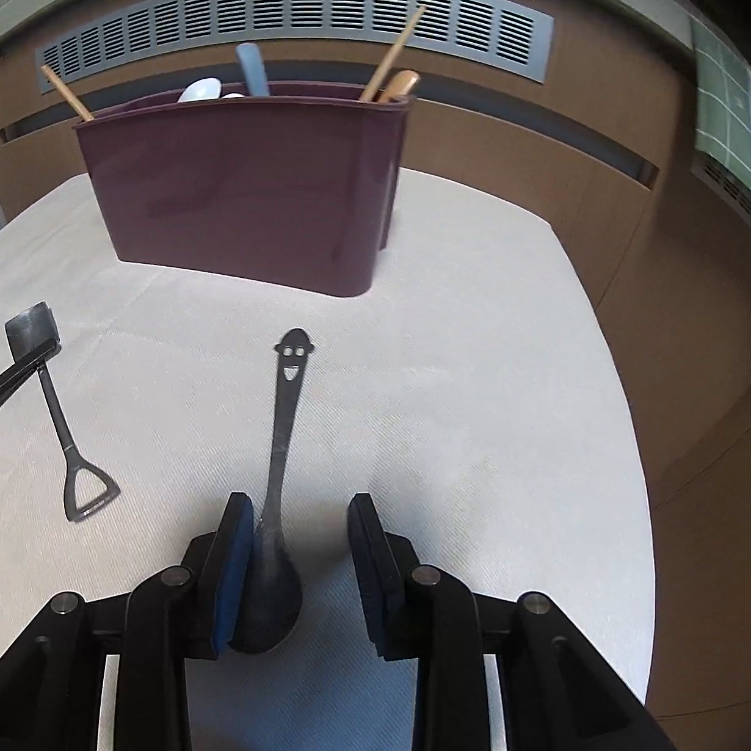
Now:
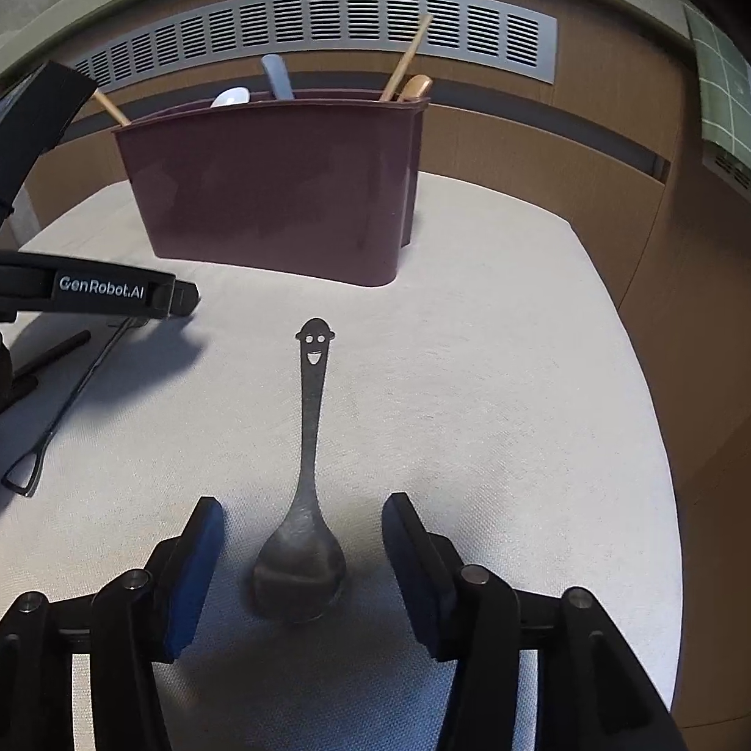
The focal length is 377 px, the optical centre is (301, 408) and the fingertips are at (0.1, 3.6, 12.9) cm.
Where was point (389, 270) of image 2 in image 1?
[365, 280]
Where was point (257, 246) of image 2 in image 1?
[226, 252]
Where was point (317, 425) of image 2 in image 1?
[288, 446]
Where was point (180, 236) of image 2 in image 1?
[144, 239]
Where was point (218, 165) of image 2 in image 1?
[185, 166]
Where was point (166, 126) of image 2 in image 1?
[131, 122]
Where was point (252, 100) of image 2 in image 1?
[224, 93]
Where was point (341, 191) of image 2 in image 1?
[317, 198]
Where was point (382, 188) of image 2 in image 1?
[361, 195]
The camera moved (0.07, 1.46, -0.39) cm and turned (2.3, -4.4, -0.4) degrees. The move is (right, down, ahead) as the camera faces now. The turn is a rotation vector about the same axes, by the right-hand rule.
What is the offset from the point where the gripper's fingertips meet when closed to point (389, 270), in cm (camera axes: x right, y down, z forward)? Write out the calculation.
Match in image 1: (365, 280)
Lens distortion: too large to triangulate
Depth ≈ 19.6 cm
Right of the camera ≈ 4.9 cm
Down from the camera ≈ -7.7 cm
Offset = (right, down, depth) - fingertips = (4.9, -7.7, 19.6) - (0.1, 3.6, 12.9) = (4.8, -11.3, 6.7) cm
Would the fingertips close on that exact spot? no
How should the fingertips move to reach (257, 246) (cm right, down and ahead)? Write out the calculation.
Match in image 1: (226, 252)
Lens distortion: small
With the camera's turn undone = (226, 252) rotated by (-2.3, 4.4, 0.4) degrees = (258, 271)
Disparity in y = 271 - 246 = 25 px
Pixels from centre = 271 - 408 = -137 px
Depth = (focal length × move down - pixels from centre × move ahead) / disparity = (377 × 1.46 - (-137) × (-0.39)) / 25 = (550.42 - 53.43) / 25 = 496.99 / 25 = 19.9 cm
Right of the camera ≈ -2.5 cm
Down from the camera ≈ -9.2 cm
Offset = (right, down, depth) - fingertips = (-2.5, -9.2, 19.9) - (0.1, 3.6, 12.9) = (-2.6, -12.8, 7.0) cm
Would the fingertips close on that exact spot? no
